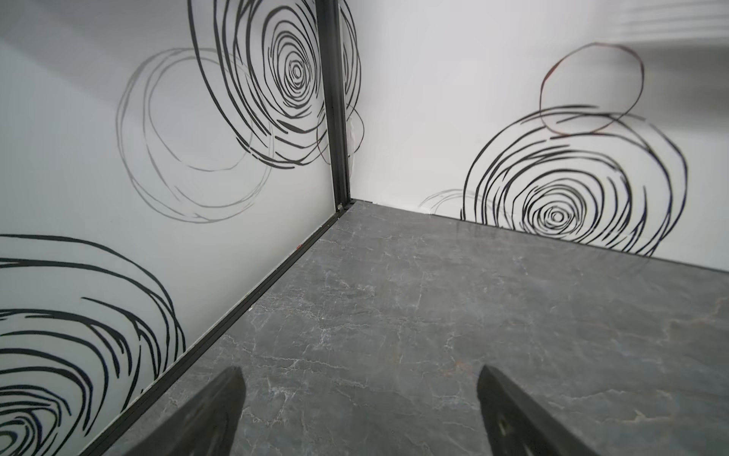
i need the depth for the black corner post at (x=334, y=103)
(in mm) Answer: 514 millimetres
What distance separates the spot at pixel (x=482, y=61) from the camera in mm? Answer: 421 millimetres
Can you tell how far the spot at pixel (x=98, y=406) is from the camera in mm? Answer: 260 millimetres
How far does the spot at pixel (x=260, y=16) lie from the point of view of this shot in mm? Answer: 349 millimetres
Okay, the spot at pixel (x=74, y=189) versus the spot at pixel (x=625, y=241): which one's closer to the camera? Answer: The spot at pixel (x=74, y=189)
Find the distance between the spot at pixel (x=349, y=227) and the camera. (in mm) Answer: 487 millimetres
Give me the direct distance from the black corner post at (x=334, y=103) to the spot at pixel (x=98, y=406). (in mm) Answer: 528 millimetres
